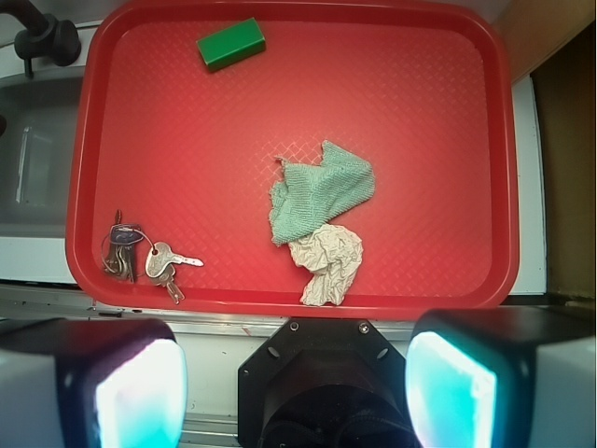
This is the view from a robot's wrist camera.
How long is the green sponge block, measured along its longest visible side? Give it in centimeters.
around 6.6 centimeters

